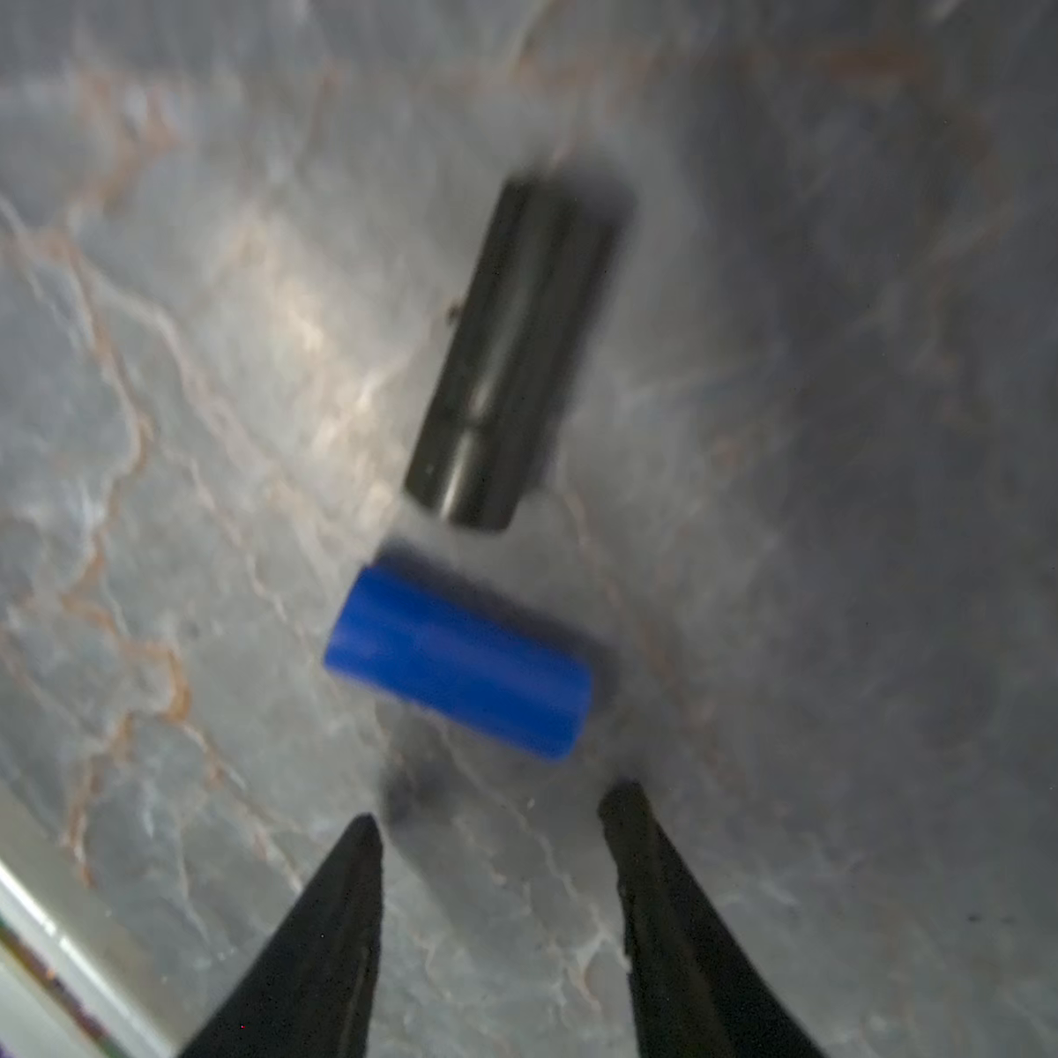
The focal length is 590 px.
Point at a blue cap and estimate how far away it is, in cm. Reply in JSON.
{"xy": [413, 644], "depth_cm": 7.8}
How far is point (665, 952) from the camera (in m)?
0.070
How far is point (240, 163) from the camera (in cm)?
6.8
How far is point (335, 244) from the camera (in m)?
0.070
